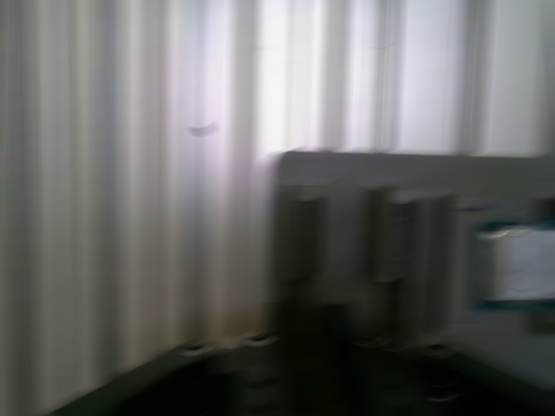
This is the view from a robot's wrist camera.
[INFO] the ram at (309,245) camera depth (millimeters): 149
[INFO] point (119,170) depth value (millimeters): 172
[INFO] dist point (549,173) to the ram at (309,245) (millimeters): 110
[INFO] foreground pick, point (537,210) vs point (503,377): point (503,377)
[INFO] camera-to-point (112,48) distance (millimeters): 169
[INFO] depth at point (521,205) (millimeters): 164
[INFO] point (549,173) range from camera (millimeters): 165
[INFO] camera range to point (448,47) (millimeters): 169
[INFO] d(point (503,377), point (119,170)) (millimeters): 160
